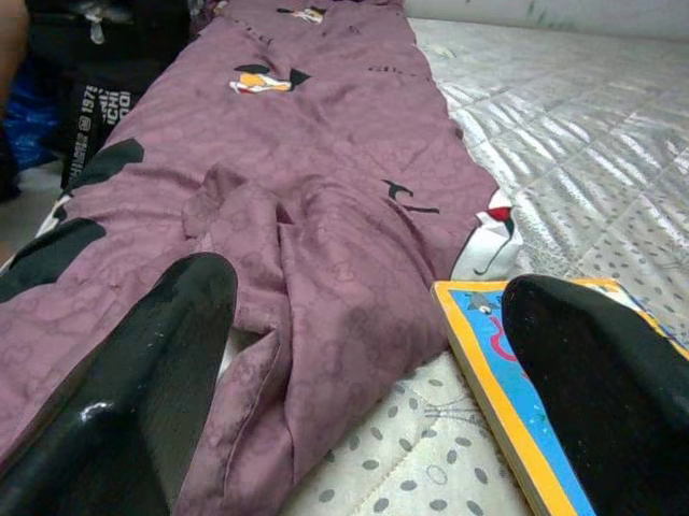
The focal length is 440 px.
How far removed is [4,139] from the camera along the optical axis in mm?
1049

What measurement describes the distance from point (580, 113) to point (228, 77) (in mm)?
558

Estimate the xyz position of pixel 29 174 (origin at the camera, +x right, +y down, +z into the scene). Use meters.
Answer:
(-0.817, -0.213, 1.118)

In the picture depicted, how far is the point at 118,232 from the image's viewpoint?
0.312 m

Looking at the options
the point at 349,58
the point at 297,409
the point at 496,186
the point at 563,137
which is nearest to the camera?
the point at 297,409

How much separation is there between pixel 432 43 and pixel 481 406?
0.970 meters

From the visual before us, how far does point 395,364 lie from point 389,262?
0.065 m

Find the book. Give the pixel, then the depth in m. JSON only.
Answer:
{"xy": [506, 366], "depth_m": 0.265}

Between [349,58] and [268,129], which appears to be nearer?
[268,129]

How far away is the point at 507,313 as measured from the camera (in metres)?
0.102

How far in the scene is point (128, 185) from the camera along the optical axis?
377mm

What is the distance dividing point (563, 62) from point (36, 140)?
1.279 m

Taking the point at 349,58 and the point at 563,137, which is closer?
the point at 563,137

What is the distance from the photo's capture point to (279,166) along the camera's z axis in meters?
0.422

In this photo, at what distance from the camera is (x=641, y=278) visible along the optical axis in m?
0.368

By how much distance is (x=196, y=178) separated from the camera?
383 mm

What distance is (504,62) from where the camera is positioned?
36.49 inches

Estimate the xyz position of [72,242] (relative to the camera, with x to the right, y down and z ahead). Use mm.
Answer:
(-195, -11, 308)
